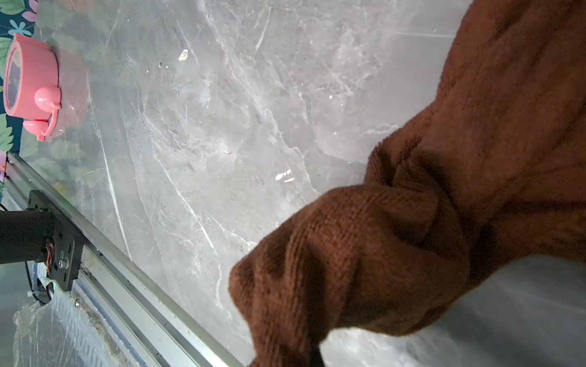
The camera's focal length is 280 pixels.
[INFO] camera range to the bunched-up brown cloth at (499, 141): 4.0 inches
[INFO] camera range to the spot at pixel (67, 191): 14.7 inches
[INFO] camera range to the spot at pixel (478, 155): 4.1 inches
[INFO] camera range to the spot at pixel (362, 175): 5.8 inches
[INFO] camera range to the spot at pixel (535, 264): 4.3 inches
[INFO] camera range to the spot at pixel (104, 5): 13.0 inches
